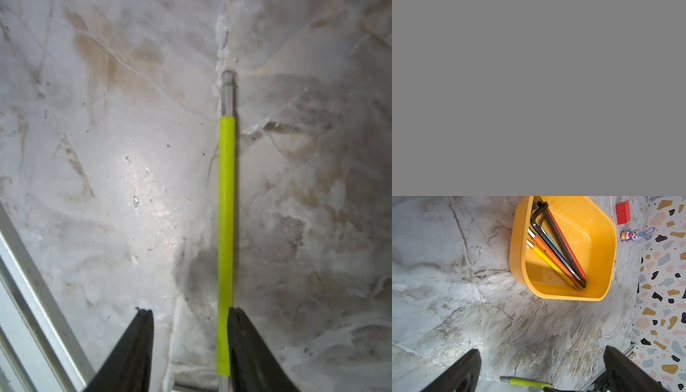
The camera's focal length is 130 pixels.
> How far is the sleeved hex key at [527, 382] displaced vertically from the end effector's aim, in the end effector frame?
Down by 195 millimetres.
> Is the gripper currently to the right of the sleeved hex key at [527, 382], so that it must move left?
Yes.
> After going 50 millimetres forward, am I still short of the sleeved hex key at [527, 382]?
Yes.
